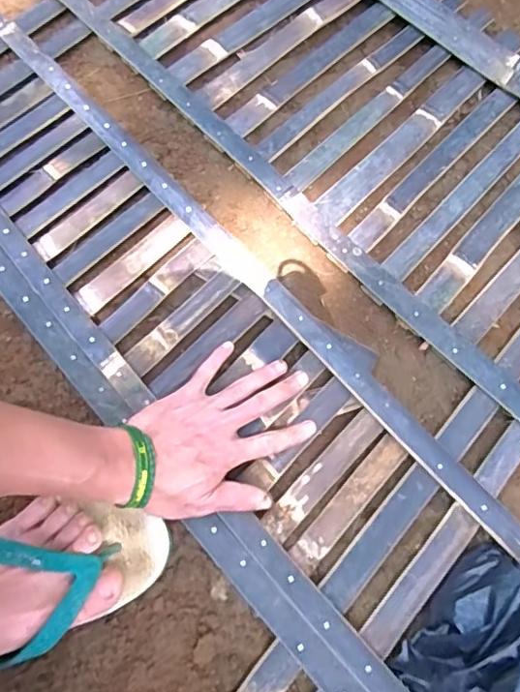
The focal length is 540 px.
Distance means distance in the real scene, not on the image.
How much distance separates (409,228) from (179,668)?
1.512 ft

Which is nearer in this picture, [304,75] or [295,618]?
[295,618]

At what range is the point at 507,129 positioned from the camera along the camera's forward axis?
0.616 m

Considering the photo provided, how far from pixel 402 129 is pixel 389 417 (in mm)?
331

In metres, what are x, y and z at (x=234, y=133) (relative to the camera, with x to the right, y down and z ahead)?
(-0.029, -0.253, 0.596)

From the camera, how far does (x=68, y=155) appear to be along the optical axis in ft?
1.955

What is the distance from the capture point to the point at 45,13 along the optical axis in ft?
2.075

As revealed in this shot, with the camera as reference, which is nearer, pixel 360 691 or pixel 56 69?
pixel 360 691

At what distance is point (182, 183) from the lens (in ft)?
1.995

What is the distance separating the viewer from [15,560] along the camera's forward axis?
490 millimetres

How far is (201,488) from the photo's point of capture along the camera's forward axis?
1.633 feet

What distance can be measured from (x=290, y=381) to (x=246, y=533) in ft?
0.438

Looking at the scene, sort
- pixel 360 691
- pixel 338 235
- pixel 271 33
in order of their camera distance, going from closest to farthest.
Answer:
pixel 360 691 → pixel 338 235 → pixel 271 33

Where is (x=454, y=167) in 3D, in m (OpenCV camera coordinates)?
(0.228, -0.212, 0.601)

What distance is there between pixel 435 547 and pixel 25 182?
555 millimetres

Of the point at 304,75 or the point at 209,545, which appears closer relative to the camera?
the point at 209,545

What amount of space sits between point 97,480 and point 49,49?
52.7 cm

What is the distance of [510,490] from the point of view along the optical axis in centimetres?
55.7

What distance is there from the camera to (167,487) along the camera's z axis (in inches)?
19.39

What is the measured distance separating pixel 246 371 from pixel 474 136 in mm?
384

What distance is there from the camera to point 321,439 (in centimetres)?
56.2

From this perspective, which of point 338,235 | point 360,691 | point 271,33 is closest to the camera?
point 360,691

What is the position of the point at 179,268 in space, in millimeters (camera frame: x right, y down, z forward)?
(-85, -89, 573)
